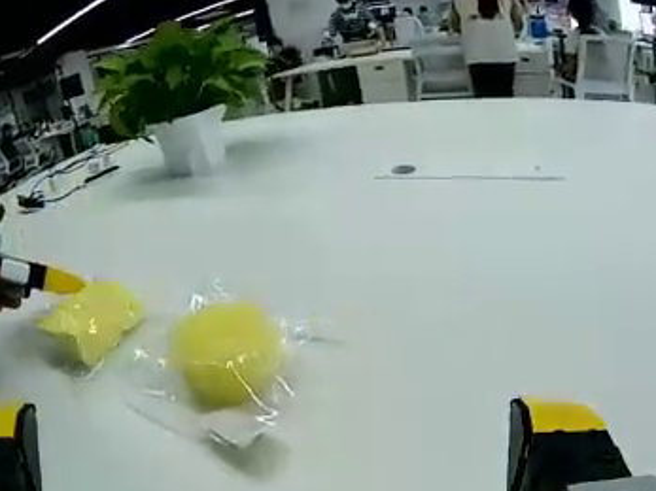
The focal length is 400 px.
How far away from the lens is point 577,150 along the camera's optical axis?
574 millimetres

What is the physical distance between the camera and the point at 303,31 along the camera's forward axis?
5.140 metres

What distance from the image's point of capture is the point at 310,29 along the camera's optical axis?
16.774 feet

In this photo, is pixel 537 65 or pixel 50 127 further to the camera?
pixel 50 127

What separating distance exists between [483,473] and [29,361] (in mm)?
420

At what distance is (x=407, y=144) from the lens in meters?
0.726

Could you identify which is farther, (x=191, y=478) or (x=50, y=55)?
(x=50, y=55)

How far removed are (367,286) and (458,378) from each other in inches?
5.31

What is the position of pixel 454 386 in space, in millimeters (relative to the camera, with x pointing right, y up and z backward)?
(87, -93, -247)

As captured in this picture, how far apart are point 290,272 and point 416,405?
0.207 m

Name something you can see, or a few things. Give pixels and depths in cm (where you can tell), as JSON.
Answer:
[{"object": "small dark disc", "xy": [401, 170], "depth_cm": 60.7}, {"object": "potted green plant", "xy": [176, 89]}, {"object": "flat squarish block", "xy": [93, 321], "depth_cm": 31.1}, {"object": "round block", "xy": [225, 348], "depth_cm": 25.8}, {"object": "white table", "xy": [575, 259], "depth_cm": 33.3}]

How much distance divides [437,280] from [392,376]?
117mm

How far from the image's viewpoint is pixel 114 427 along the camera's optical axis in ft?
0.806

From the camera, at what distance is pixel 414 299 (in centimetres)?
33.5

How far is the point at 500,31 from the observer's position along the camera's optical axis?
2.189m

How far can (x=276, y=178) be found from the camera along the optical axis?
67.7cm

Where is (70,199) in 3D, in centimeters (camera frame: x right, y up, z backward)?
(-65.4, 11.7, -86.6)

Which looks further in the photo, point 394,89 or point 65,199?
point 394,89
